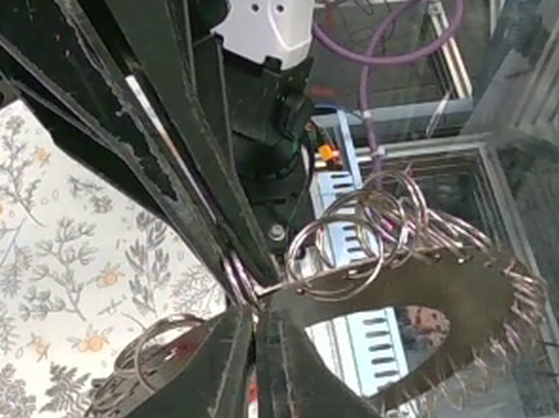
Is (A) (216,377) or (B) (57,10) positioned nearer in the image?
(A) (216,377)

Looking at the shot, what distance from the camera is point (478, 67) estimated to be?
29.33 inches

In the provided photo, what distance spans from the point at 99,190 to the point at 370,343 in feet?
0.905

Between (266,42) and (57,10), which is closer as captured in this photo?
(57,10)

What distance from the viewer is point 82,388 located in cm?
56.7

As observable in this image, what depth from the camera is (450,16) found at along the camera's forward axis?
0.782 meters

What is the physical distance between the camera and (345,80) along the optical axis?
73.7 centimetres

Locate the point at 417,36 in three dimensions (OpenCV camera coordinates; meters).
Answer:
(0.142, -0.177, 0.766)

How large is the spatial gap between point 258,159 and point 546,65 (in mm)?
323

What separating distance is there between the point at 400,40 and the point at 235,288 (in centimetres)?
64.9

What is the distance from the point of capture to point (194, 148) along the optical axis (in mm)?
152

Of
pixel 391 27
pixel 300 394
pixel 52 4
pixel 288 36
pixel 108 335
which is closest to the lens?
pixel 300 394

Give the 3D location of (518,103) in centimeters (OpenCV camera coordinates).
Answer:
(23.2, -10.3, 72.1)

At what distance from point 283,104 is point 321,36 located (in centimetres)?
23.1

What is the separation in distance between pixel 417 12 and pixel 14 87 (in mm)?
667

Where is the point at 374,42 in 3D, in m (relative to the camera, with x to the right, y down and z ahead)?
(0.097, -0.171, 0.766)

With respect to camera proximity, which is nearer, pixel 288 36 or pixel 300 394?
pixel 300 394

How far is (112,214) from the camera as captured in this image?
64.9 cm

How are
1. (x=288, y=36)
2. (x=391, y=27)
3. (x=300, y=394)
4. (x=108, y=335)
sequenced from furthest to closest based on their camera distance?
(x=391, y=27) > (x=108, y=335) > (x=288, y=36) > (x=300, y=394)

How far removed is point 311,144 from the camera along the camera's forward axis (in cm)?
68.7

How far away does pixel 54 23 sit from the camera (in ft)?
0.465

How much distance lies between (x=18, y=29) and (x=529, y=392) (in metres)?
0.524

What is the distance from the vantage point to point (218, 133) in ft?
0.611
